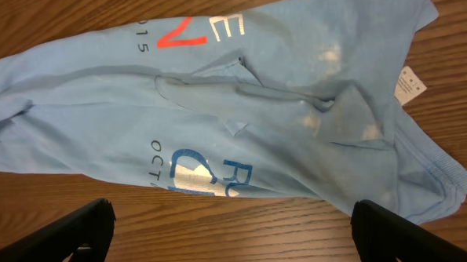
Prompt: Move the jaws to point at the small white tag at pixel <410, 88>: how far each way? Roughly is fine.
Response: right 0.15 meters, then up 0.00 meters

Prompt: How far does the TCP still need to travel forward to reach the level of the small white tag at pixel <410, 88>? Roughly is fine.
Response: around 0.14 meters

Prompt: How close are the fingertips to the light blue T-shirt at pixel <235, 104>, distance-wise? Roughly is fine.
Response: around 0.16 meters

